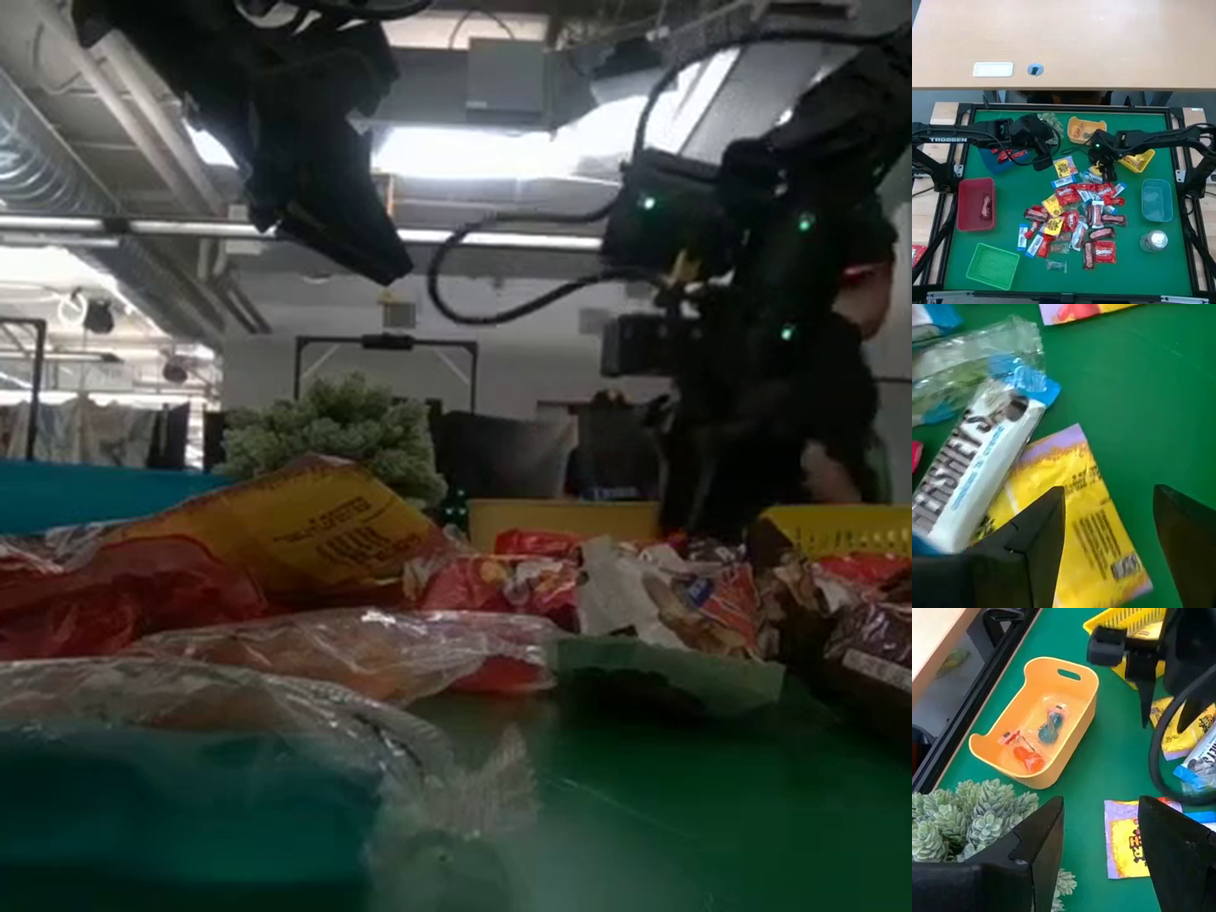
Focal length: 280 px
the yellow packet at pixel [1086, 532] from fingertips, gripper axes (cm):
left by 0.8 / down by 1.8 / forward by 0.5
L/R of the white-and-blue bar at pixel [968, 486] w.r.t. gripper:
left
